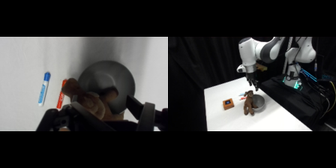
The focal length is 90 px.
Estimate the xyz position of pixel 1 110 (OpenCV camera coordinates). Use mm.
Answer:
(-315, 97, 343)

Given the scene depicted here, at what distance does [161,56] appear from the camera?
0.314 m

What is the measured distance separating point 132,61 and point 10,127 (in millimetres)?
521

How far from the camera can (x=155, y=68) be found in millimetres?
320

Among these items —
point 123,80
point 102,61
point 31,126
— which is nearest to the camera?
point 102,61

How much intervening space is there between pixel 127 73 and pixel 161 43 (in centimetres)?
17.4

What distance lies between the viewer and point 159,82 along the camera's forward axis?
329 millimetres

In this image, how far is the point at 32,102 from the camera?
0.338 m

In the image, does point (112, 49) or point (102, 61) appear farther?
point (112, 49)

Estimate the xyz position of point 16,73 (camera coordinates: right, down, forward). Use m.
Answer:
(-0.238, -0.043, 0.320)

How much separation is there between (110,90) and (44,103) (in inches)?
9.68

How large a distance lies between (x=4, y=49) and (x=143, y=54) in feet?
1.562

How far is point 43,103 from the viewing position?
0.338m

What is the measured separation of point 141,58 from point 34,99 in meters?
0.408

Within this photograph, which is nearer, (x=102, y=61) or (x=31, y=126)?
(x=102, y=61)

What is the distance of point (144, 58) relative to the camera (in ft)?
1.033

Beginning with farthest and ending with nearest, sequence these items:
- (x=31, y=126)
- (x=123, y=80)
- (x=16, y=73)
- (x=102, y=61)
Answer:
1. (x=31, y=126)
2. (x=16, y=73)
3. (x=123, y=80)
4. (x=102, y=61)

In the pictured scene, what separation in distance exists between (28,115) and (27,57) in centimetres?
21.4

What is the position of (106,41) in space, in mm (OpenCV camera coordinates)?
(76, -147, 305)

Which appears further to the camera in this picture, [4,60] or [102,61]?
[4,60]

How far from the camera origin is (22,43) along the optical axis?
0.997 feet

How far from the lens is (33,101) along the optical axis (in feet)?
1.108

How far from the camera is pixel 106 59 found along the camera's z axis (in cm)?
31.4
